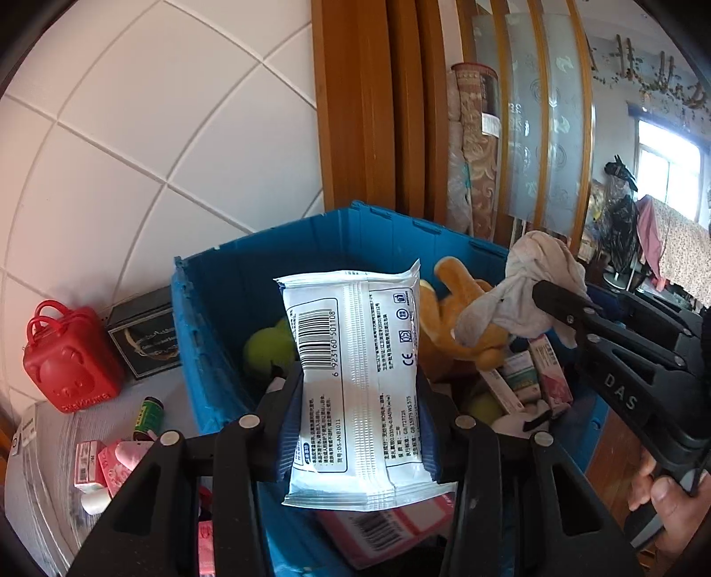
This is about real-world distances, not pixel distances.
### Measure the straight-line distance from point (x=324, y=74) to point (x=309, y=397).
As the crow flies, point (x=324, y=74) to point (x=309, y=397) is 0.755 m.

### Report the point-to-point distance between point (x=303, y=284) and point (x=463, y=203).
The real-world distance between point (x=303, y=284) and point (x=463, y=203) is approximately 1.009 m.

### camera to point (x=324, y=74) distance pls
The distance between the lens and point (x=324, y=74) is 0.523 m.

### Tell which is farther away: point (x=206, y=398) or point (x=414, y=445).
Of point (x=206, y=398) and point (x=414, y=445), the one sitting further away is point (x=206, y=398).

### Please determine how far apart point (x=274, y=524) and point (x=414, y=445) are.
In the real scene, point (x=274, y=524) and point (x=414, y=445) are separated by 0.086 m, point to point.

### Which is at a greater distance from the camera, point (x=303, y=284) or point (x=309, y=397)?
Ranking point (x=303, y=284) and point (x=309, y=397) by depth, the farther comes out as point (x=303, y=284).

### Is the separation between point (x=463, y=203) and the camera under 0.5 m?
No

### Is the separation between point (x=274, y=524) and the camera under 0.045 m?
No

